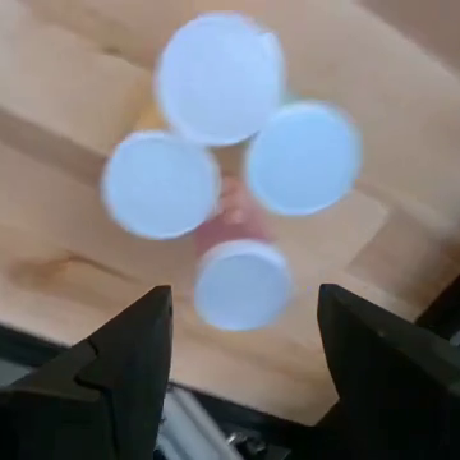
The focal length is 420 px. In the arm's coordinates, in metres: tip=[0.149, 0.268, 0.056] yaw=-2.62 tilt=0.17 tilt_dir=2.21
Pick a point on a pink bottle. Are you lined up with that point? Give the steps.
Pink bottle: at (243, 293)
Where the gripper would land: (251, 290)
Error right in the image ≈ -0.003 m
Error up in the image ≈ -0.001 m
Image right, in the arm's axes = (cos(yaw), sin(yaw)) = (cos(-2.62), sin(-2.62)) = (-0.867, -0.498)
Image up, in the arm's axes = (-sin(yaw), cos(yaw)) = (0.498, -0.867)
Move = error right · image right + error up · image up = -0.003 · (-0.867, -0.498) + (-0.001) · (0.498, -0.867) = (0.002, 0.002) m
Goal = tip + move = (0.149, 0.268) + (0.002, 0.002) = (0.151, 0.270) m
Distance to move = √(0.002² + 0.002²) = 0.003 m
Lined up (within 0.02 m)? 0.003 < 0.02, so yes
